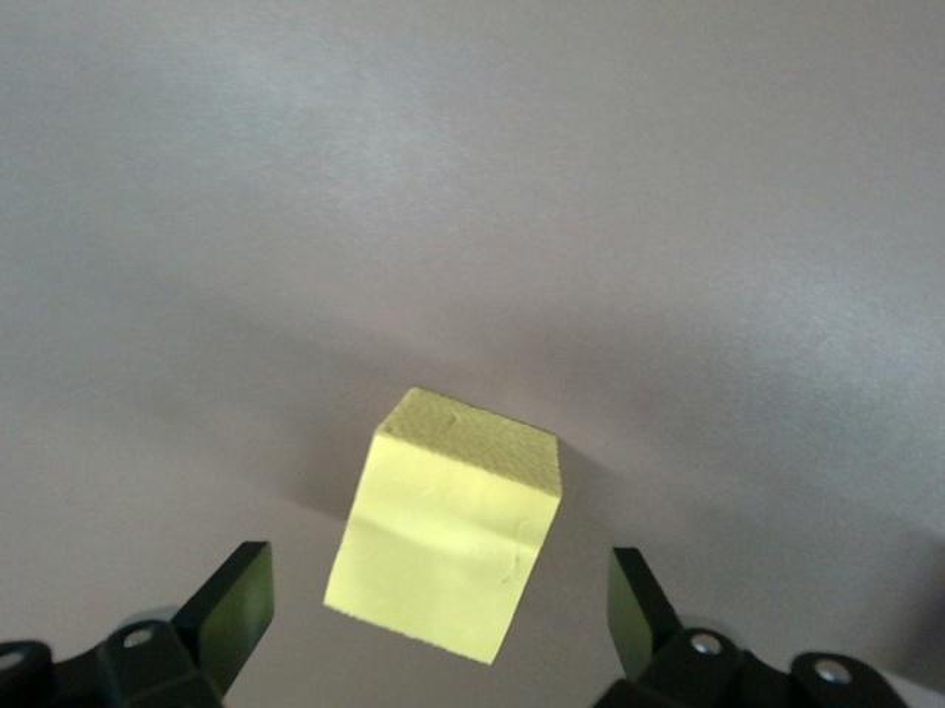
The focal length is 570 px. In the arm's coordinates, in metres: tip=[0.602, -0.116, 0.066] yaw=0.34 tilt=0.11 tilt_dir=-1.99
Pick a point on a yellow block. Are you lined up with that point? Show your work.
Yellow block: at (446, 522)
Spot straight below the gripper: (447, 553)
Gap right in the image ≈ 0.001 m
Gap up in the image ≈ 0.010 m
Image right, in the arm's axes = (cos(yaw), sin(yaw)) = (cos(0.34), sin(0.34)) = (0.943, 0.333)
Image up, in the arm's axes = (-sin(yaw), cos(yaw)) = (-0.333, 0.943)
Move = gap right × image right + gap up × image up = 0.001 × (0.943, 0.333) + 0.010 × (-0.333, 0.943) = (-0.002, 0.010) m
Target = tip + move = (0.602, -0.116) + (-0.002, 0.010) = (0.600, -0.106) m
Length of the move = √((-0.002)² + 0.010²) = 0.010 m
Lined up (within 0.02 m)? 0.010 < 0.02, so yes
